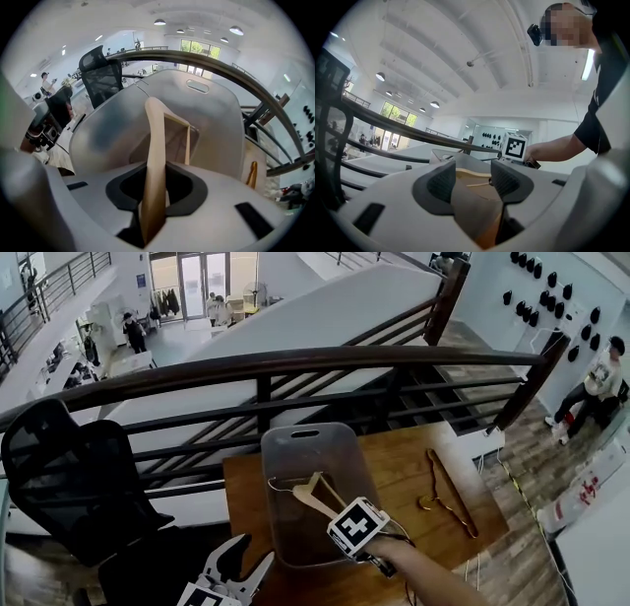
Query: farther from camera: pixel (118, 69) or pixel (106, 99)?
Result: pixel (106, 99)
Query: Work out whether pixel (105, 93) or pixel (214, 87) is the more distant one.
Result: pixel (105, 93)
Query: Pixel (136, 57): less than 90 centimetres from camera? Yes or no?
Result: yes
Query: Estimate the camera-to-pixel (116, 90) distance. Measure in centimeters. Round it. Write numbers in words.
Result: fifty-eight centimetres
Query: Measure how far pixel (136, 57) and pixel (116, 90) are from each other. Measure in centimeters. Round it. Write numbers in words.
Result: thirty-three centimetres
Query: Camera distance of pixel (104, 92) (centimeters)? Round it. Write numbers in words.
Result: fifty-nine centimetres
